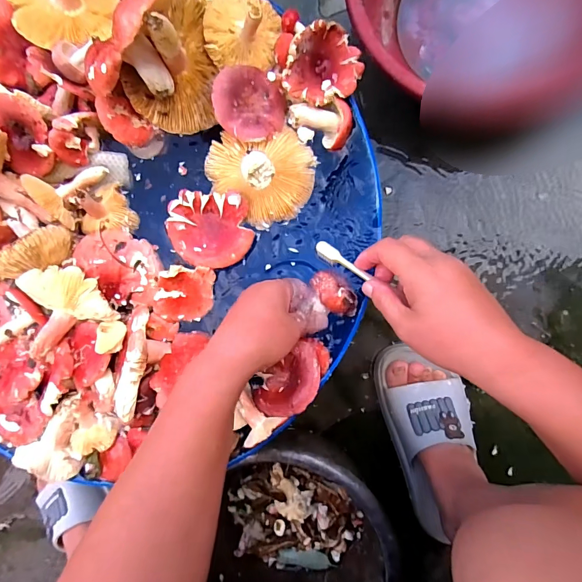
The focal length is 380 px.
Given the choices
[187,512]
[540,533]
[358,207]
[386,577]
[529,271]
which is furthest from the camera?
[529,271]

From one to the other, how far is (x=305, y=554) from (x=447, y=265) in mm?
501

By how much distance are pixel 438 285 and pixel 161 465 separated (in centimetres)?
23.8

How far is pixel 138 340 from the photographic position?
13.56 inches

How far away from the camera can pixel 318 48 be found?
35.7 centimetres

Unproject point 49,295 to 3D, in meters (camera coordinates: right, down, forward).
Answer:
(-0.254, 0.005, 0.395)

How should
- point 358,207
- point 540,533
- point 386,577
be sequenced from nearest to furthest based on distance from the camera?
1. point 540,533
2. point 358,207
3. point 386,577

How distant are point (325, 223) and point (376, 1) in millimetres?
388

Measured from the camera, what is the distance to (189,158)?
398 mm

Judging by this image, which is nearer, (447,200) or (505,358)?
(505,358)

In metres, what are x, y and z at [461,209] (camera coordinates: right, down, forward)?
(0.250, -0.120, 0.552)

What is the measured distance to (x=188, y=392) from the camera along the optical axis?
0.287 m

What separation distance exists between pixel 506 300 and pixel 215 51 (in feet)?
1.629

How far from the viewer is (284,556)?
1.857 feet

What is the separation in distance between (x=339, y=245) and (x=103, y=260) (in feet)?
0.806

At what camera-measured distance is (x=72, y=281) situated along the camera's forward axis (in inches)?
15.35

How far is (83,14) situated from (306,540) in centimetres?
72.1

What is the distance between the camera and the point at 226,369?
0.296 meters

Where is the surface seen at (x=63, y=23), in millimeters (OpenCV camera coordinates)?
(-232, -273, 384)

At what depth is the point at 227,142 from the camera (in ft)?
1.262

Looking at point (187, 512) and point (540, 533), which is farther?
point (187, 512)

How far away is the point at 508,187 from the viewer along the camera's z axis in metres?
0.550

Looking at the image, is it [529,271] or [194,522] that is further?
[529,271]
